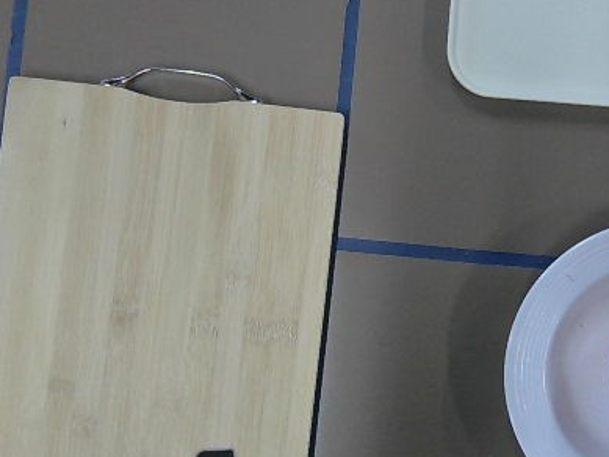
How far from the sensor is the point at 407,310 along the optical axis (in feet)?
1.743

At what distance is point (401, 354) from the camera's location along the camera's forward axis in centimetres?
53.1

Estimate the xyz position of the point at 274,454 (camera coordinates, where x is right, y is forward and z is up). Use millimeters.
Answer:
(-21, 528, -163)

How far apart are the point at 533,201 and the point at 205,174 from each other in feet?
0.790

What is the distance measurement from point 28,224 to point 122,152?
0.277 ft

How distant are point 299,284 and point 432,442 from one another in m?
0.153

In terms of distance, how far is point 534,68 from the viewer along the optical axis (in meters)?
0.523

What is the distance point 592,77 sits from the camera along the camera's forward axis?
520 millimetres

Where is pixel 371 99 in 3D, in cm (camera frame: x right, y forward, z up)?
(5.0, 53.4, 9.5)

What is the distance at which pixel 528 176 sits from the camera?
526 mm

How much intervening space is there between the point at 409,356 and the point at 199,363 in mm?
152

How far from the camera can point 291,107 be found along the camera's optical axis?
53.3 cm

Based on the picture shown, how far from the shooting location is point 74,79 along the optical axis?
549 millimetres

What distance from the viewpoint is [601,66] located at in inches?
20.46

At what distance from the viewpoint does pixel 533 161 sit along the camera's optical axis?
0.526m

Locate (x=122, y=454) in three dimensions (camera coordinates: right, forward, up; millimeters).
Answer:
(-129, 535, -162)

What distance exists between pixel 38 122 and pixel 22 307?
0.133 metres

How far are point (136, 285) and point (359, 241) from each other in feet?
0.534
